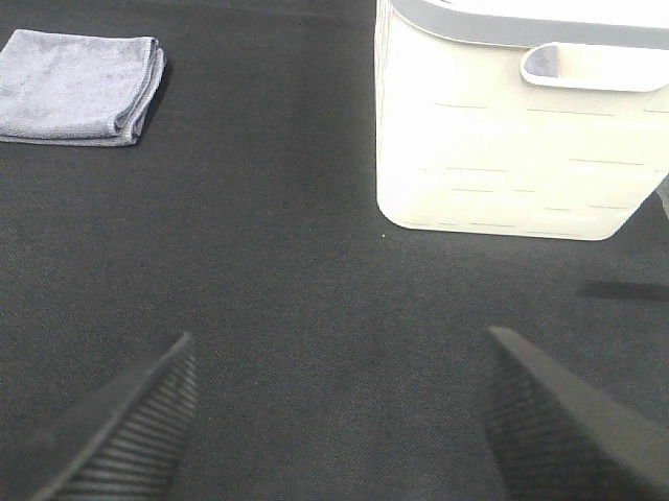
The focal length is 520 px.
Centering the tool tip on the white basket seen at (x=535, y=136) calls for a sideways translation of 14.3 cm to the right.
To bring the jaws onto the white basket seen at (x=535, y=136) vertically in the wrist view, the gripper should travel 0.6 cm up.
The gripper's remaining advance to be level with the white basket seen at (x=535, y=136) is 25.5 cm.
